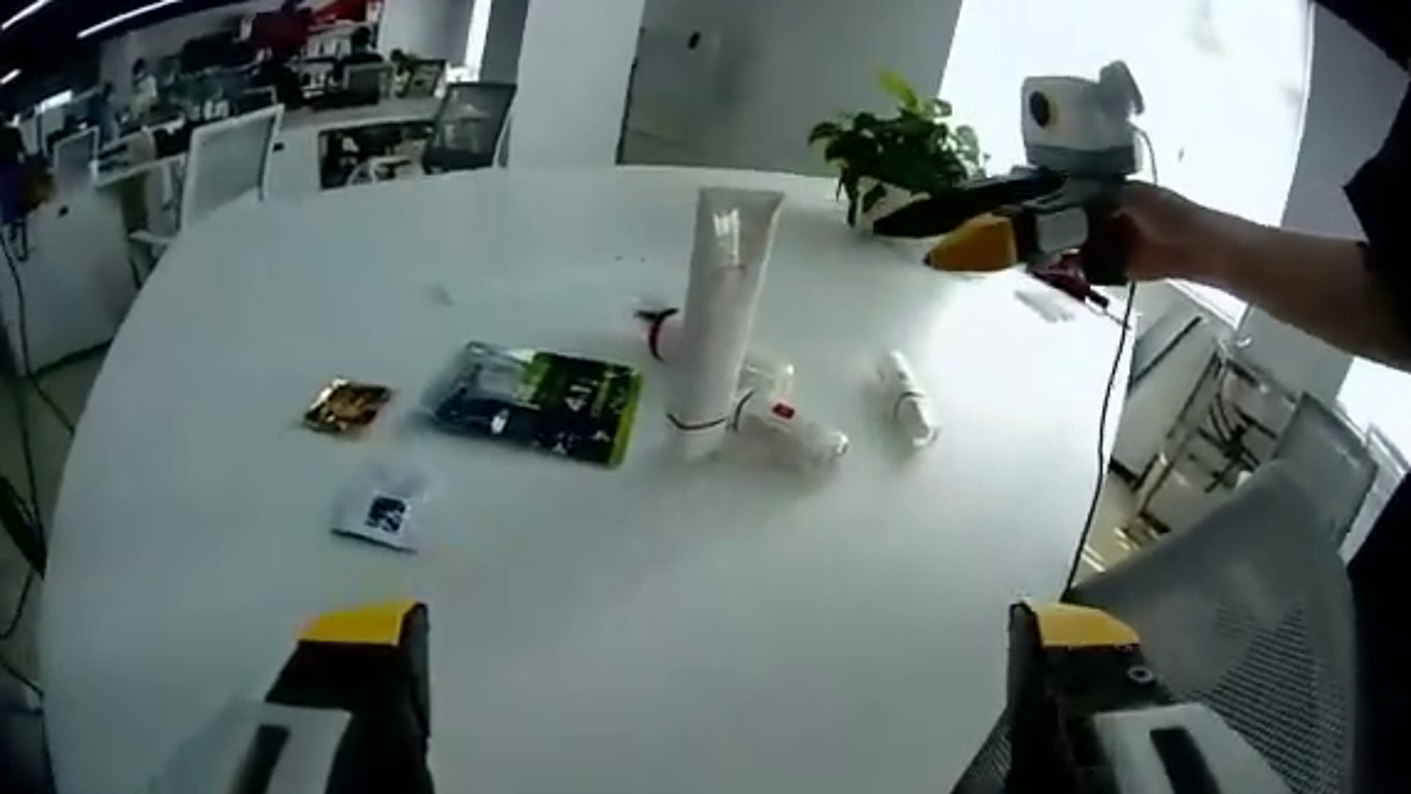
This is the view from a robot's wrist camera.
From the camera's viewpoint, on which side of the green packet at pixel (x=563, y=405) is the smaller bottle at pixel (x=909, y=405) not located: left or right?
Left

Which is nearer the right edge of the frame, the smaller bottle at pixel (x=909, y=405) or the green packet at pixel (x=563, y=405)?
The smaller bottle

